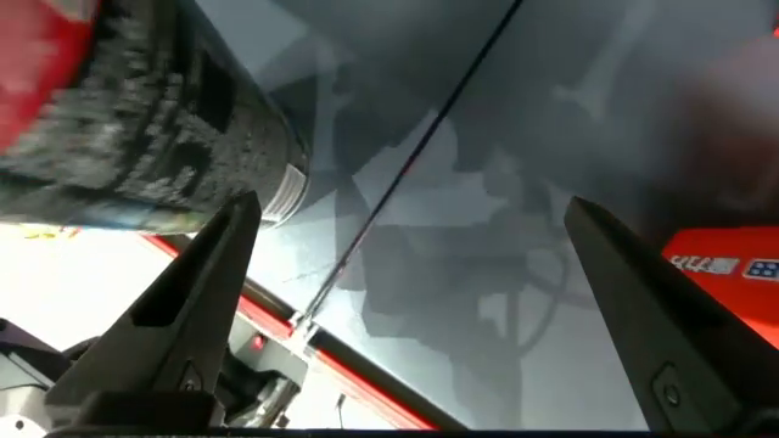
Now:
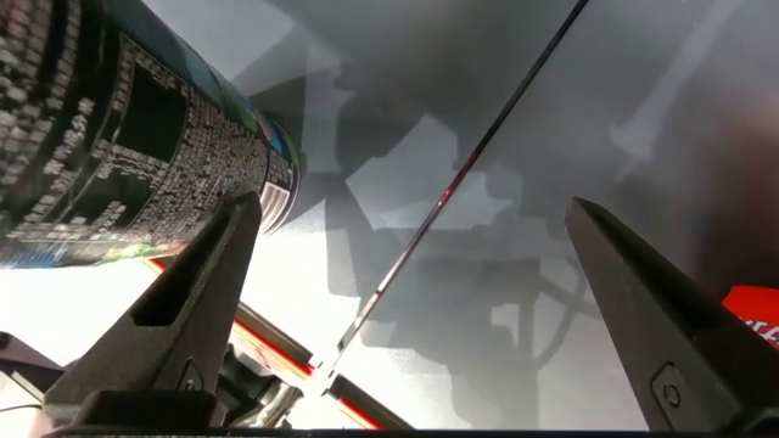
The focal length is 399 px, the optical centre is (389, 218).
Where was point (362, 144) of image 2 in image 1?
[366, 141]
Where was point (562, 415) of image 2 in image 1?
[544, 398]
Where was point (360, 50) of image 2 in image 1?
[368, 54]
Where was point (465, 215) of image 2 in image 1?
[460, 211]
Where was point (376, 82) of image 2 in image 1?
[382, 84]
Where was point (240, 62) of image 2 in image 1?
[255, 61]
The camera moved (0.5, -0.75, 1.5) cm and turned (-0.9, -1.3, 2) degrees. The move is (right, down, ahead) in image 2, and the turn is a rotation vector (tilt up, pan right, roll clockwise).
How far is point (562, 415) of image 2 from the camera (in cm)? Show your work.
Same point in image 1: (544, 398)
Lens distortion: small
With the camera's turn undone = (544, 398) rotated by (0.9, 1.3, -2) degrees = (560, 386)
Shift in y = 386 − 415 = -29 px
Pixels from centre = 386 − 218 = 168 px
Depth = (focal length × move down − pixels from centre × move ahead) / shift = (399 × (-0.75) − 168 × 1.5) / (-29) = (-299.25 − 252) / (-29) = -551.25 / (-29) = 19.0 cm
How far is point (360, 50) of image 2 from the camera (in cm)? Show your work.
Same point in image 1: (368, 54)
Lens distortion: small
With the camera's turn undone = (368, 54) rotated by (0.9, 1.3, -2) degrees = (371, 47)
Shift in x = 371 − 360 = 11 px
Pixels from centre = 371 − 389 = -18 px
Depth = (focal length × move right − pixels from centre × move ahead) / shift = (399 × 0.5 − (-18) × 1.5) / 11 = (199.5 − (-27)) / 11 = 226.5 / 11 = 20.6 cm
